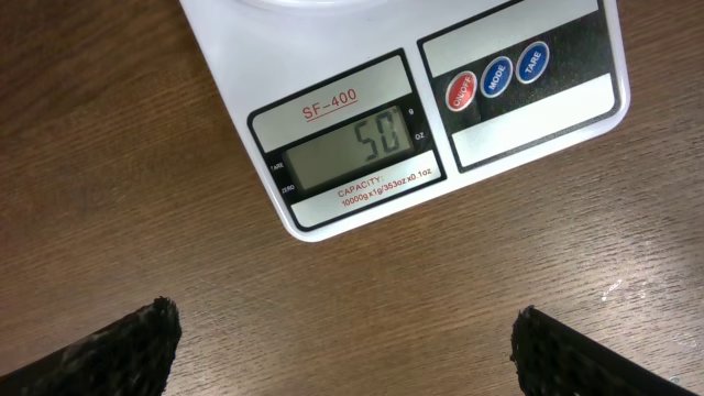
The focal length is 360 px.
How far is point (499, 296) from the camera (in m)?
0.18
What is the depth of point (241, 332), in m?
0.19
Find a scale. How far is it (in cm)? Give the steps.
Location: (397, 98)
Endpoints: (233, 121), (619, 121)
Size in pixels = 619 - 233 = 386 px
Actual size ≈ 15.9 cm
Distance = focal length × actual size / size in pixels = 360 × 15.9 / 386 = 14.8 cm
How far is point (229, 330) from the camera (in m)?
0.19
